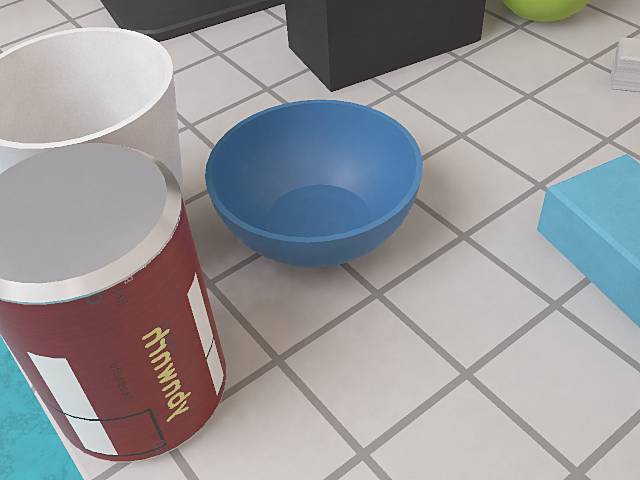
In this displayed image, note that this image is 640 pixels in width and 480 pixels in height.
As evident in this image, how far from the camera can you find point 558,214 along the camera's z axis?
342mm

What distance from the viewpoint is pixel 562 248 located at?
1.147ft

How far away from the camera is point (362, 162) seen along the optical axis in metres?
0.385

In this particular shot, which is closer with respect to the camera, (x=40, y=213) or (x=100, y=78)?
(x=40, y=213)

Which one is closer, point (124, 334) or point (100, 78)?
point (124, 334)

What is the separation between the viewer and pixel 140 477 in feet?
0.934

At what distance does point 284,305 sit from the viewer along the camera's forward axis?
0.341 metres

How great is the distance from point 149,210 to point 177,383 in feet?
0.234

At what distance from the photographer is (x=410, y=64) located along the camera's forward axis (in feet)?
1.556

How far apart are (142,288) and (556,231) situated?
0.213m

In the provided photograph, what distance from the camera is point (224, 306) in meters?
0.343

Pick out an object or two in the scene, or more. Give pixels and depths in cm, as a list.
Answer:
- can [108,300]: 21.8 cm

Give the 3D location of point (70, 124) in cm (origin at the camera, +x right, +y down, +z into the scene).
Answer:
(-12.1, -5.6, 34.7)

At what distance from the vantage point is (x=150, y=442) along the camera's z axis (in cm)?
27.7

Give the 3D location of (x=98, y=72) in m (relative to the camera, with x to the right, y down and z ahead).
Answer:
(-0.104, -0.079, 0.335)

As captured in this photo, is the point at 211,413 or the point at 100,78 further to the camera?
the point at 100,78

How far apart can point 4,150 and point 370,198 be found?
183 millimetres

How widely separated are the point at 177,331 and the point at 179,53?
0.304 m
